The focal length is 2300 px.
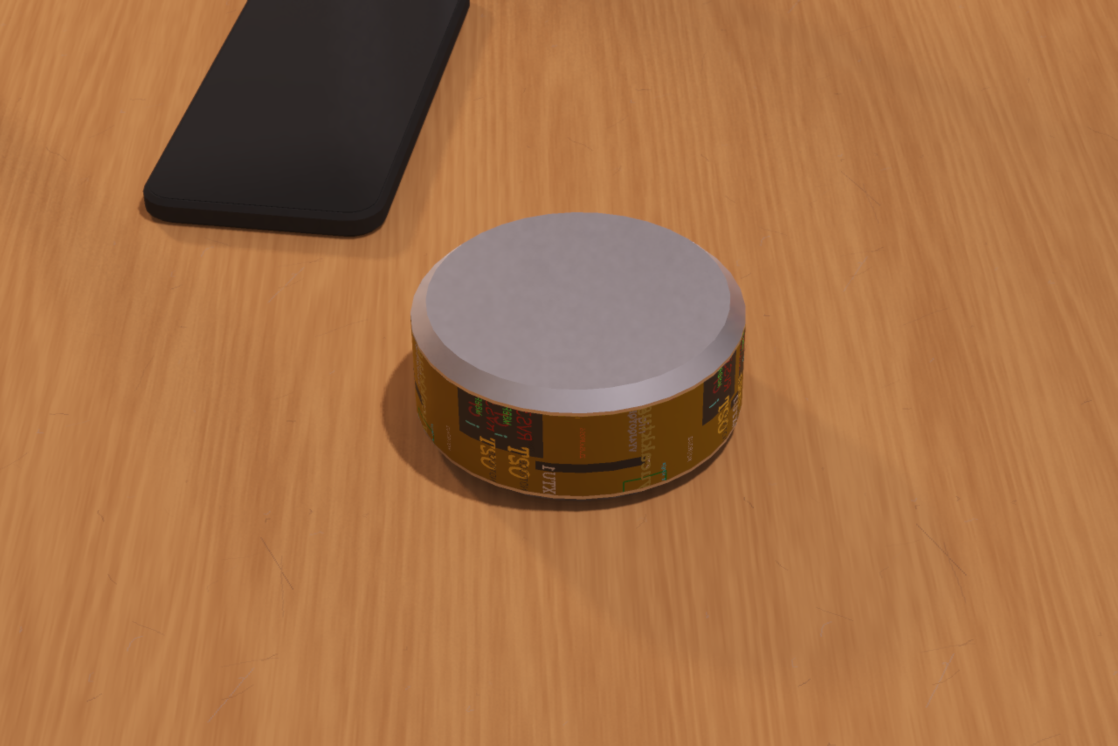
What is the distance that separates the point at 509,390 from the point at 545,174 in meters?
0.153

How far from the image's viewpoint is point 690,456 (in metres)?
0.570

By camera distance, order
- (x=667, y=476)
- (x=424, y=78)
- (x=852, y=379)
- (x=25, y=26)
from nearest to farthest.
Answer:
(x=667, y=476) < (x=852, y=379) < (x=424, y=78) < (x=25, y=26)

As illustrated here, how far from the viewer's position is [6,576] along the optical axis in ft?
1.809

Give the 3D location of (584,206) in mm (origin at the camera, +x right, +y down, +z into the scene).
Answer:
(8, -49, 677)

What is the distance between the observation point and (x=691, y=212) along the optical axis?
0.673m

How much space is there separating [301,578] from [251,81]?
22.4 centimetres

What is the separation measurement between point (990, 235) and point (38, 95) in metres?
0.302

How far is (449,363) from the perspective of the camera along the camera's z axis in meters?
0.562

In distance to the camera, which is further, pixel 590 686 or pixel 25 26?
pixel 25 26

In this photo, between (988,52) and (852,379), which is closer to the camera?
(852,379)

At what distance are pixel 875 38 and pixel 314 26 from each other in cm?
18.4

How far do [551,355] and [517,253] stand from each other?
45 millimetres

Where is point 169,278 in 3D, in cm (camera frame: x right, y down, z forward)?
(-11.0, -2.7, 65.0)

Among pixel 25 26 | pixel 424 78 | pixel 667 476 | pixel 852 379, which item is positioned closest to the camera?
pixel 667 476

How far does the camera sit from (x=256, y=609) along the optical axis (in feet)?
1.776

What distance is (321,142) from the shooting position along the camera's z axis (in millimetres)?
691

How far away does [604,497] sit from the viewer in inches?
22.28

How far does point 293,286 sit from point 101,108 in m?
0.120

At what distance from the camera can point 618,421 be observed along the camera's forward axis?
55.2 cm

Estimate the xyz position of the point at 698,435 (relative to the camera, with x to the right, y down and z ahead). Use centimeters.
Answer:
(3.4, 1.5, 56.8)

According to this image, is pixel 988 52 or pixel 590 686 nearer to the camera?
pixel 590 686

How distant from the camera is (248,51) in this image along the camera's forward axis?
735 mm
